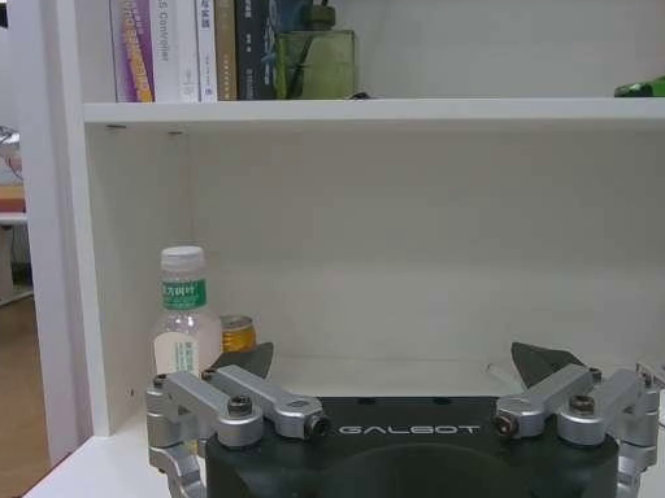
- depth order pixel 109,431 vs pixel 622,174 - farther: pixel 622,174
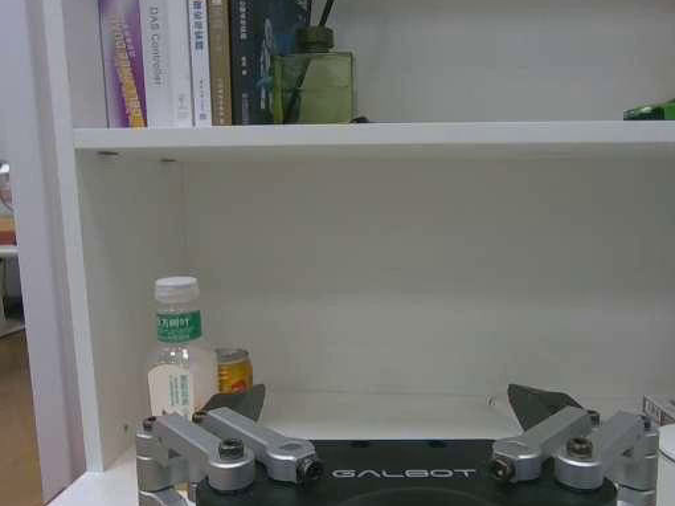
- depth order pixel 4,326 vs pixel 669,502 - farther: pixel 4,326
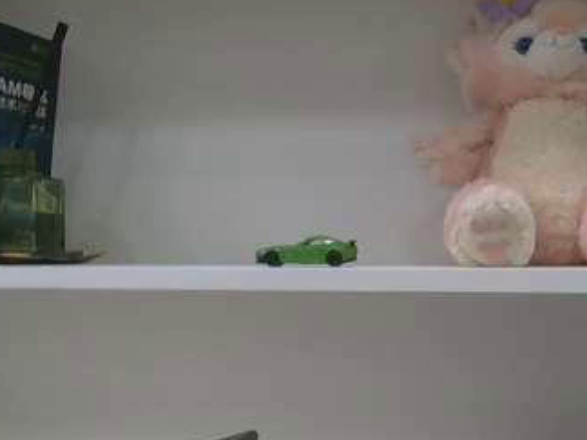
- depth order pixel 453,29 vs pixel 508,26 - farther: pixel 453,29
